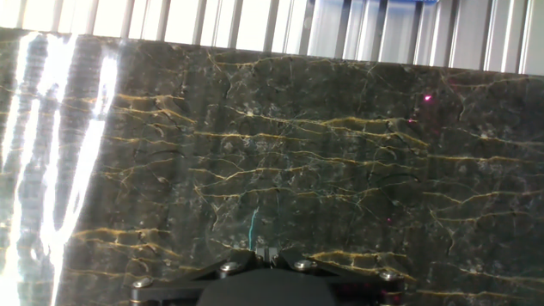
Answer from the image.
> Give me the range from the camera to point (306,15). (in cm)
about 44 cm
> Distance, point (452,211) to point (27,186) in cm?
about 47 cm
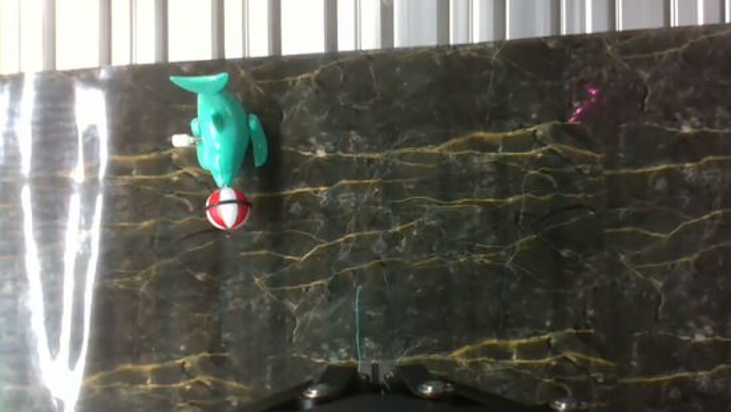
> Give me the range from the camera to point (160,217). (in cm)
about 43 cm
> Distance, point (11,186) to point (241,213) in cm?
about 17 cm
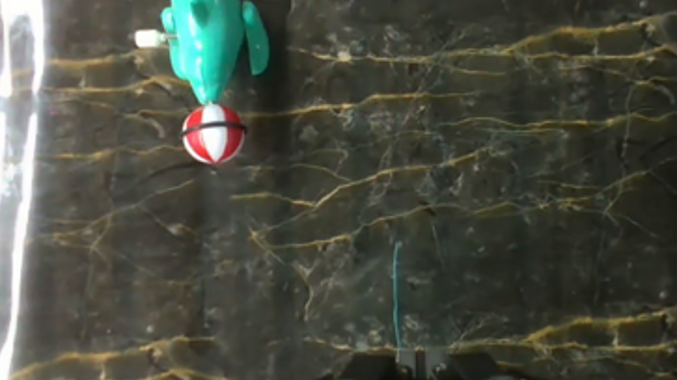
> Give me the range from the camera to point (252,252). (in cm)
about 44 cm
> Distance, point (77,114) to point (252,252) in cm?
about 11 cm
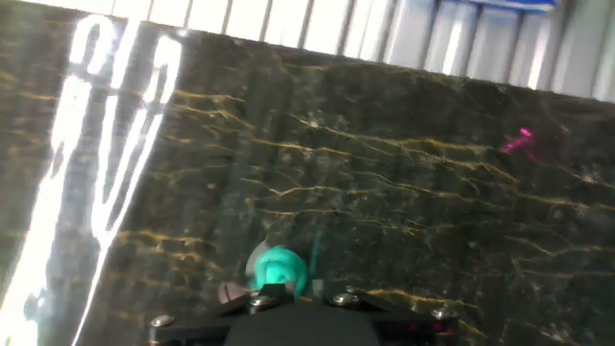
> Give me the range from the camera to point (463,274). (in cm)
about 34 cm
> Distance, point (195,55) to point (463,274) in cm?
about 29 cm
